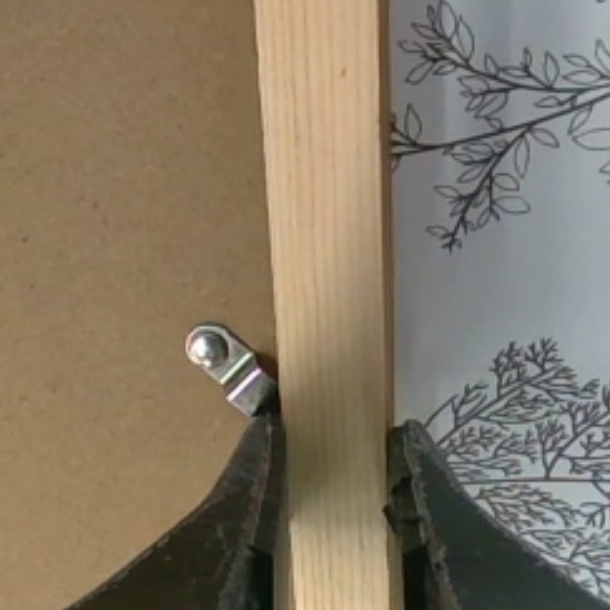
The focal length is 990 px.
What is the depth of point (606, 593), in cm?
17.3
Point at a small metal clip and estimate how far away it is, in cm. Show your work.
Position in the image: (217, 350)
Opposite edges: (195, 326), (269, 405)
Span in the image = sqrt((269 - 195)^2 + (405 - 326)^2) = 108 px
Actual span: about 1.7 cm
Depth = focal length * actual span / span in the image = 990 * 1.7 / 108 = 15.6 cm
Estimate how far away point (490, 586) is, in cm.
8.6
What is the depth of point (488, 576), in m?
0.088
